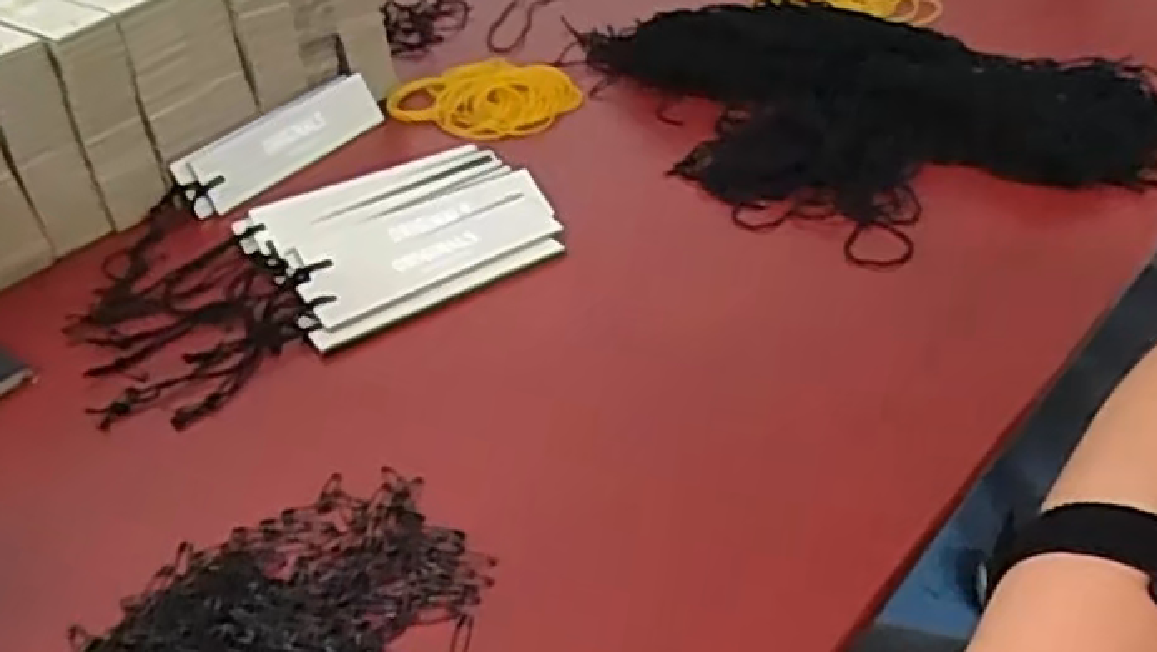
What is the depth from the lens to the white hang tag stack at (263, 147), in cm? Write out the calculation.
Edge pixels: (179, 184), (368, 85)
Actual span across the view ≈ 12.1 cm
Span in pixels = √((368 − 179)² + (184 − 85)²) = 213 px
Focal length ≈ 1070 px
Distance = focal length × actual span ÷ span in pixels = 1070 × 12.1 ÷ 213 = 60.8 cm
